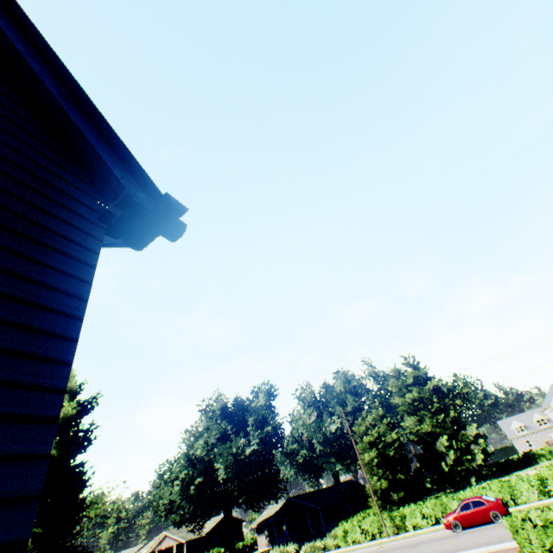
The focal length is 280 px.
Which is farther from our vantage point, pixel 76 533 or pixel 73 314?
pixel 76 533

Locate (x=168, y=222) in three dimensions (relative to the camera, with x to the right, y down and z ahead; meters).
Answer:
(-1.06, -0.53, 2.73)

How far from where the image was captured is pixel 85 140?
2.40 meters

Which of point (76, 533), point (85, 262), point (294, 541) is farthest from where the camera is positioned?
point (294, 541)

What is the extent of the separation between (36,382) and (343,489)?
58213 mm

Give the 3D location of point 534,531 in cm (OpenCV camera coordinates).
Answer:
(1101, 1090, 1180)

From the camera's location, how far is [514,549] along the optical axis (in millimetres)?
12703

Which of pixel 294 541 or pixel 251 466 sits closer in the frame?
pixel 251 466

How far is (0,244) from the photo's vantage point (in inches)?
69.2

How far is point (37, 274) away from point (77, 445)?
78.4 feet

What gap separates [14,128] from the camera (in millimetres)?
2330

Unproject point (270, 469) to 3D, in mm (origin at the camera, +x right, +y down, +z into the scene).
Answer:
(-825, 28352, 40594)

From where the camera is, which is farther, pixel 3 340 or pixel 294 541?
pixel 294 541

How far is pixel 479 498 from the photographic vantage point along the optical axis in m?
21.9

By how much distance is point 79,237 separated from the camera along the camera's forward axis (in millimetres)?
2291

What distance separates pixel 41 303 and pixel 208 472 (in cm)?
5190

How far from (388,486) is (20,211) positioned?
1952 inches

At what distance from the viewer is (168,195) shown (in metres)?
2.61

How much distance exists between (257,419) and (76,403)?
1242 inches

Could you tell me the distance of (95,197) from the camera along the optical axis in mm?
2686

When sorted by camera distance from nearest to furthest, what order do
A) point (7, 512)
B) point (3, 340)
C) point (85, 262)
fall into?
1. point (7, 512)
2. point (3, 340)
3. point (85, 262)

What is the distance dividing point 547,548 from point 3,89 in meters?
20.9

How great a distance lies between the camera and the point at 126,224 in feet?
8.69
